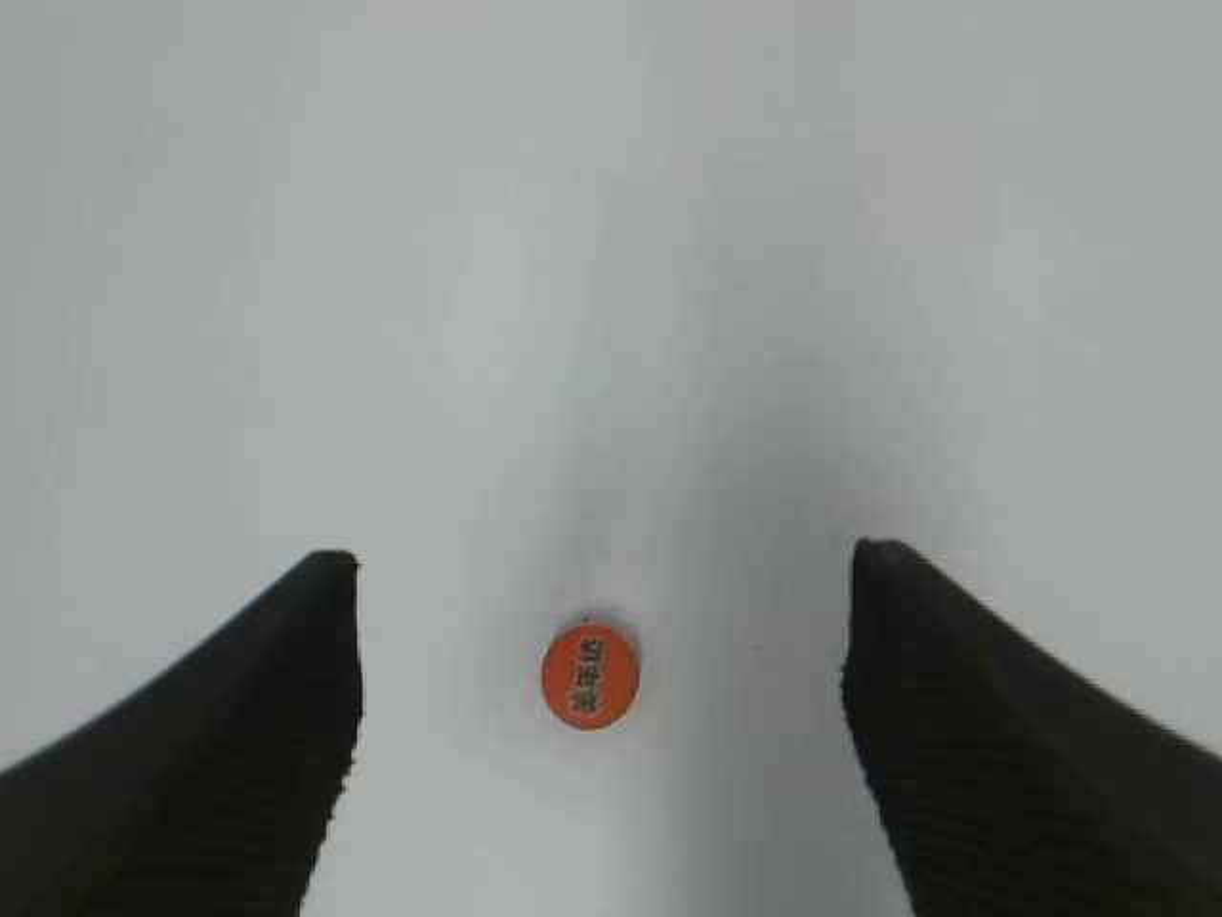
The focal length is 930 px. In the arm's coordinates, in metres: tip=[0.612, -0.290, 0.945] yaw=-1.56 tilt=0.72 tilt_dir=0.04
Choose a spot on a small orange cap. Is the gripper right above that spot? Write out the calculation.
Small orange cap: pixel (592, 669)
Where the gripper would land: (607, 665)
Gap right in the picture: about -0.005 m
Gap up in the picture: about -0.001 m
Picture right, in the arm's axes = (cos(yaw), sin(yaw)) = (cos(-1.56), sin(-1.56)) = (0.011, -1.000)
Picture up, in the arm's axes = (-sin(yaw), cos(yaw)) = (1.000, 0.011)
Move = gap right * picture right + gap up * picture up = -0.005 * (0.011, -1.000) + (-0.001) * (1.000, 0.011) = (-0.001, 0.005) m
New position = tip + move = (0.612, -0.290) + (-0.001, 0.005) = (0.611, -0.285) m
Distance to move = sqrt((-0.001)^2 + 0.005^2) = 0.005 m
Lined up (within 0.02 m)? 0.005 < 0.02, so yes
